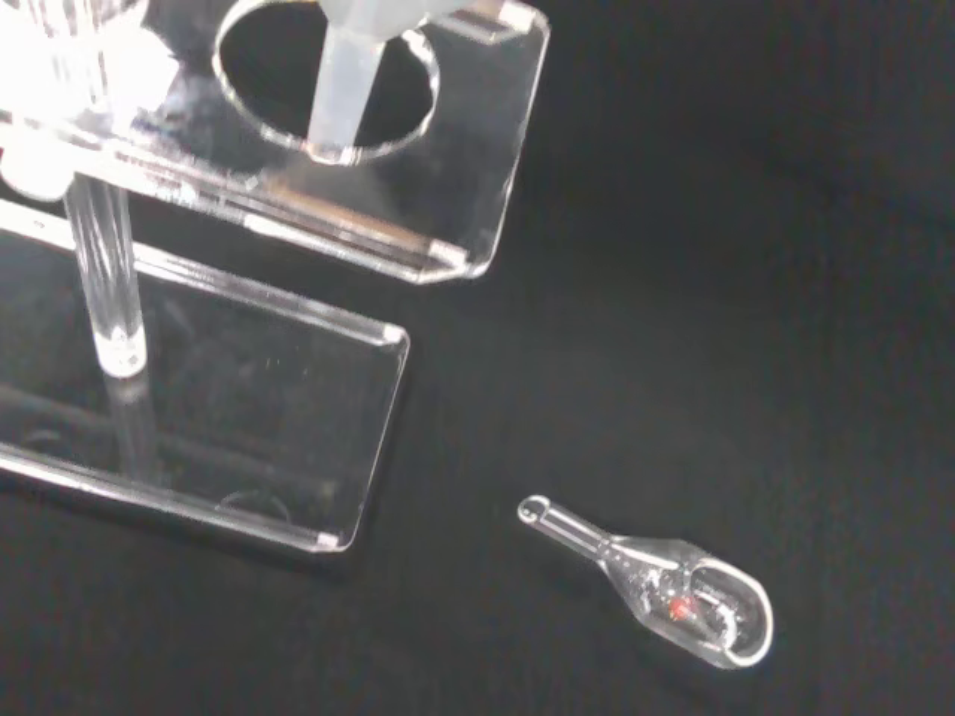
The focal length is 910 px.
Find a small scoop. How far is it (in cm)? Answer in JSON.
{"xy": [664, 583], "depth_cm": 35.3}
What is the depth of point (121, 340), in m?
0.316
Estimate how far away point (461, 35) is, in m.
0.205
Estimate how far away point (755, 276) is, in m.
0.450
